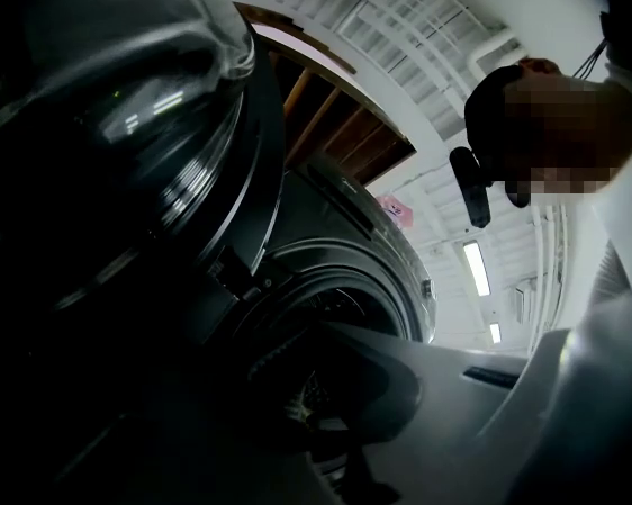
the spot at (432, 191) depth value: 165.7 centimeters
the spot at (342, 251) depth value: 28.9 centimeters
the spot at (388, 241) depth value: 36.9 centimeters
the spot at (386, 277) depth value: 34.2 centimeters
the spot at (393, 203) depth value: 61.0 centimeters
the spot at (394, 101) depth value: 112.0 centimeters
